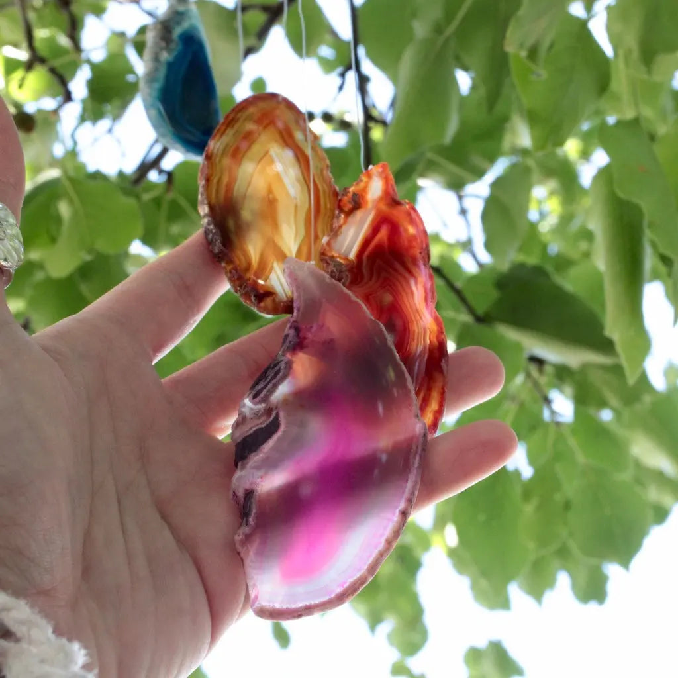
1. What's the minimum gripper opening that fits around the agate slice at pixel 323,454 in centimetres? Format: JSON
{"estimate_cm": 4.5}
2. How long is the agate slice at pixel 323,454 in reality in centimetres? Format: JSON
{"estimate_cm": 7.9}
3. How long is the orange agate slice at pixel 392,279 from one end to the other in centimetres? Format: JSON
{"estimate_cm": 6.8}
